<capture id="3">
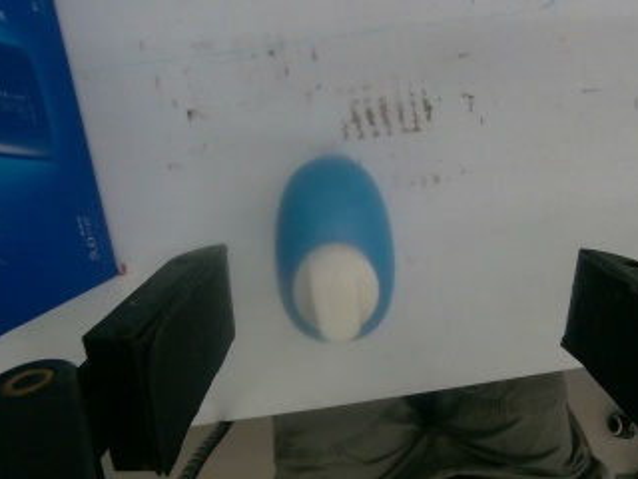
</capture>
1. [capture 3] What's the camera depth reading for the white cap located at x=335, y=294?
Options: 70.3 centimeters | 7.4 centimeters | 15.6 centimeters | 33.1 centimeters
15.6 centimeters
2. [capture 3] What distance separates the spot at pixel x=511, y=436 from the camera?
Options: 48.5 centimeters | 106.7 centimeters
48.5 centimeters
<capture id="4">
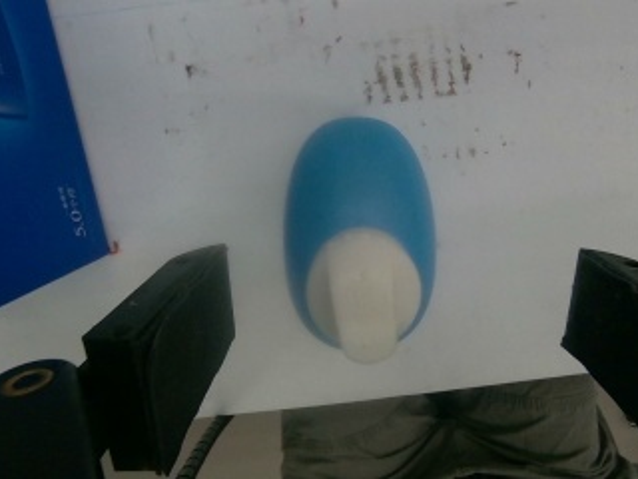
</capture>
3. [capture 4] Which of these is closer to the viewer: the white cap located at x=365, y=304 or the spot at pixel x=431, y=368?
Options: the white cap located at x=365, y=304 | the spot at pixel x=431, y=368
the white cap located at x=365, y=304
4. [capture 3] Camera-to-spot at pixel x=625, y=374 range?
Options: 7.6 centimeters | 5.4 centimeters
7.6 centimeters
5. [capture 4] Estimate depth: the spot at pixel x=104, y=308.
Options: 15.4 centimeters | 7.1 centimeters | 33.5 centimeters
33.5 centimeters
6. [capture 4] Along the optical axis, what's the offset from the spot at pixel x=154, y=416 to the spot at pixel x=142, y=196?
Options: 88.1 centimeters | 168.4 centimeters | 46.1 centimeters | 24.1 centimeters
24.1 centimeters
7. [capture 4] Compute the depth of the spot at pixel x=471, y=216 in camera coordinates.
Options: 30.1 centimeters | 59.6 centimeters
30.1 centimeters
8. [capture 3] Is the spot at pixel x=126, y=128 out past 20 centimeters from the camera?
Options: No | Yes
Yes
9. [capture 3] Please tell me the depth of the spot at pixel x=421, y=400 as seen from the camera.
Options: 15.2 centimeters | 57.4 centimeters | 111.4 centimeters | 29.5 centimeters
57.4 centimeters
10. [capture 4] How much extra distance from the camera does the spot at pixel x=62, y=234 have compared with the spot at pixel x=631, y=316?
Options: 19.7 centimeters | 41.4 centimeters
19.7 centimeters
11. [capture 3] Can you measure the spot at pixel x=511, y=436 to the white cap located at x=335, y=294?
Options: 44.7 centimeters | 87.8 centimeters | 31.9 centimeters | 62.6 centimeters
44.7 centimeters
